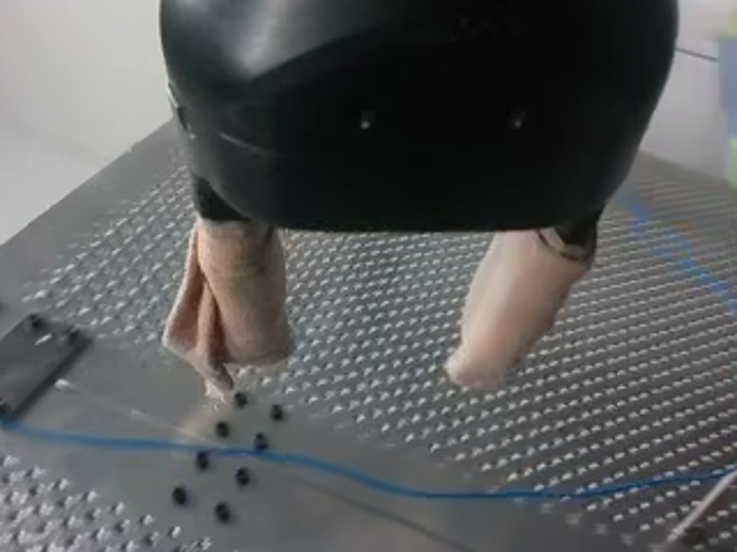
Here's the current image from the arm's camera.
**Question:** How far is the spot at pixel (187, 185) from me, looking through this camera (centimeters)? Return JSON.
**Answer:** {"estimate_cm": 72.5}

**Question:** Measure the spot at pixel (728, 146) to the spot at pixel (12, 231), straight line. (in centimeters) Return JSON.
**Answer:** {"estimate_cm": 147.5}

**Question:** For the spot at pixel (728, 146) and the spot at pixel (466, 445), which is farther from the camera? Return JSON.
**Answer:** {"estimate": "spot at pixel (728, 146)"}

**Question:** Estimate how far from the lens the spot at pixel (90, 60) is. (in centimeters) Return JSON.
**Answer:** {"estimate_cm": 172.6}

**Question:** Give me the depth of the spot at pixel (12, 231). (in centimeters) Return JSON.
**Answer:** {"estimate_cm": 162.0}

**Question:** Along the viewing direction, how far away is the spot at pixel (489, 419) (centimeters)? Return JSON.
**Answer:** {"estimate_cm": 55.9}

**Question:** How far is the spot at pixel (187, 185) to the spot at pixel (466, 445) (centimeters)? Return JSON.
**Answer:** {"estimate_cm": 39.5}

